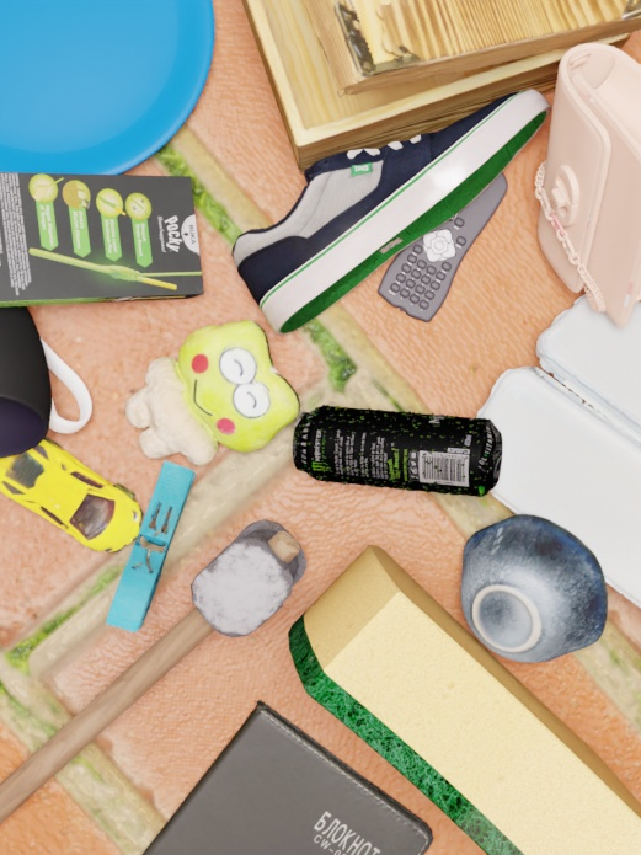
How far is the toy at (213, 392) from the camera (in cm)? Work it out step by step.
Edge pixels: (142, 452), (284, 378)
Actual size ≈ 11.0 cm
Apparent size = √((284 - 142)² + (452 - 378)²) = 160 px
Focal length ≈ 1130 px
Depth = focal length · actual size / apparent size = 1130 · 11.0 / 160 = 77.7 cm
